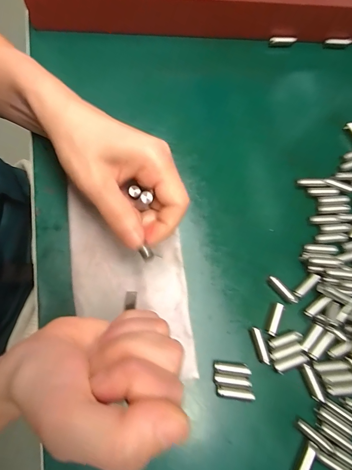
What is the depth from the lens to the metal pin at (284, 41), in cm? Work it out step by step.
Edges: (268, 41), (296, 41)
Physical size parallel to the image plane ≈ 2.9 cm
Apparent size = 296 − 268 = 28 px
Focal length ≈ 280 px
Depth = focal length × physical size ÷ apparent size = 280 × 2.9 ÷ 28 = 29.0 cm
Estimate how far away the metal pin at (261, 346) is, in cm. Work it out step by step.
Edges: (254, 327), (266, 364)
Physical size parallel to the image plane ≈ 2.9 cm
Apparent size = √((266 − 254)² + (364 − 327)²) = 39 px
Depth = focal length × physical size ÷ apparent size = 280 × 2.9 ÷ 39 = 20.8 cm
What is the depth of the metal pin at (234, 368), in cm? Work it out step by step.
Edges: (213, 365), (250, 371)
Physical size parallel to the image plane ≈ 2.7 cm
Apparent size = √((250 − 213)² + (371 − 365)²) = 37 px
Depth = focal length × physical size ÷ apparent size = 280 × 2.7 ÷ 37 = 20.4 cm
